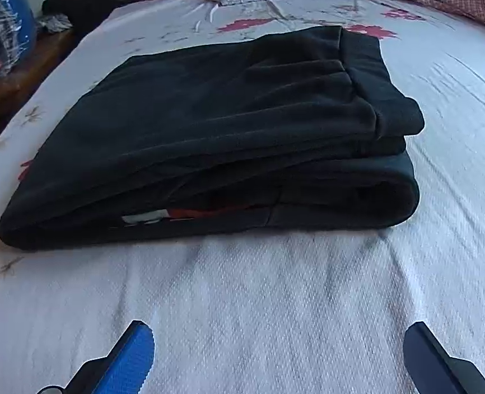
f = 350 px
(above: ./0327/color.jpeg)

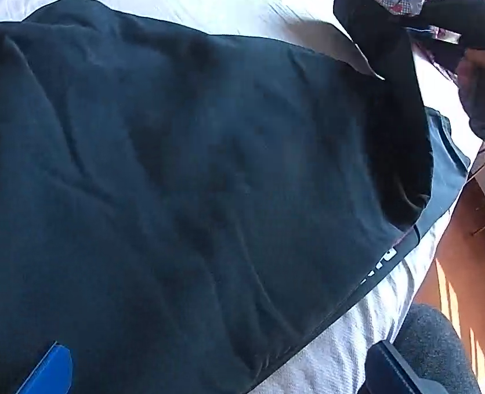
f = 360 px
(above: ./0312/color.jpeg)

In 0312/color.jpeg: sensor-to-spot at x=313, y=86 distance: 33 centimeters.
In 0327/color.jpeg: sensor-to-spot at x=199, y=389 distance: 14 centimeters.
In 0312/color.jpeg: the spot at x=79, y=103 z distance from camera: 18 centimeters.
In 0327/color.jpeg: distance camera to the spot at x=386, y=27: 55 centimeters.
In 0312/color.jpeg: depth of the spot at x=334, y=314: 21 centimeters.
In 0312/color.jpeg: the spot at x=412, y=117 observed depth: 35 centimeters.
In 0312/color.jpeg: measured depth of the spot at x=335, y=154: 30 centimeters.
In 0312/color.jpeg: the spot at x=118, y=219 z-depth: 16 centimeters.
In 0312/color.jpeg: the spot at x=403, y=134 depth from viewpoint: 36 centimeters.
